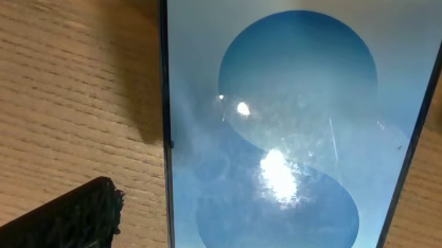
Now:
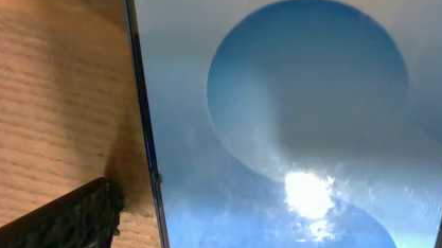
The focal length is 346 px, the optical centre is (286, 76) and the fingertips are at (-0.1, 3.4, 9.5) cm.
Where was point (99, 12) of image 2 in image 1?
[132, 5]
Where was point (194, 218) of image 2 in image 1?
[197, 180]
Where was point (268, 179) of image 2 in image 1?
[261, 150]
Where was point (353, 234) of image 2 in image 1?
[325, 198]
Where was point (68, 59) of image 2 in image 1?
[101, 41]
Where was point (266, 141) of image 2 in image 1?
[262, 118]
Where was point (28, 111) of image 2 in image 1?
[61, 82]
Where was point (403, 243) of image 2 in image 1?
[363, 207]
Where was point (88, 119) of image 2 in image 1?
[113, 92]
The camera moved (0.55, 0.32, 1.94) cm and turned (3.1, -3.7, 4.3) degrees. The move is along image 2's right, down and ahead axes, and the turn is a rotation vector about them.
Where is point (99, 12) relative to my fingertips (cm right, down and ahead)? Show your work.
In image 1: (132, 5)
Lens distortion: small
With the camera's turn undone = (132, 5) rotated by (-3.1, 3.7, -4.3) degrees = (155, 36)
Shift in x = 155 − 99 = 56 px
Pixels from centre = 155 − 286 = -131 px
Depth = (focal length × move right − pixels from centre × move ahead) ÷ shift = (346 × 0.55 − (-131) × 1.94) ÷ 56 = (190.3 − (-254.14)) ÷ 56 = 444.44 ÷ 56 = 7.9 cm
Right of the camera = (x − centre x) × depth ÷ focal length = (99 − 286) × 7.9 ÷ 346 = -4.3 cm
Down from the camera = (y − centre y) × depth ÷ focal length = (12 − 76) × 7.9 ÷ 346 = -1.5 cm
Offset = (right, down, depth) − fingertips = (-4.3, -1.5, 7.9) − (-0.1, 3.4, 9.5) = (-4.2, -4.9, -1.6) cm
Between the fingers? no
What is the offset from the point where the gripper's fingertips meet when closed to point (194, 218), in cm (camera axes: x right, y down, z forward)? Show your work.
In image 1: (197, 180)
Lens distortion: small
With the camera's turn undone = (197, 180) rotated by (-3.1, 3.7, -4.3) degrees = (228, 205)
Shift in x = 228 − 194 = 34 px
Pixels from centre = 228 − 286 = -58 px
Depth = (focal length × move right − pixels from centre × move ahead) ÷ shift = (346 × 0.55 − (-58) × 1.94) ÷ 34 = (190.3 − (-112.52)) ÷ 34 = 302.82 ÷ 34 = 8.9 cm
Right of the camera = (x − centre x) × depth ÷ focal length = (194 − 286) × 8.9 ÷ 346 = -2.4 cm
Down from the camera = (y − centre y) × depth ÷ focal length = (218 − 76) × 8.9 ÷ 346 = 3.7 cm
Offset = (right, down, depth) − fingertips = (-2.4, 3.7, 8.9) − (-0.1, 3.4, 9.5) = (-2.3, 0.3, -0.6) cm
Between the fingers? maybe
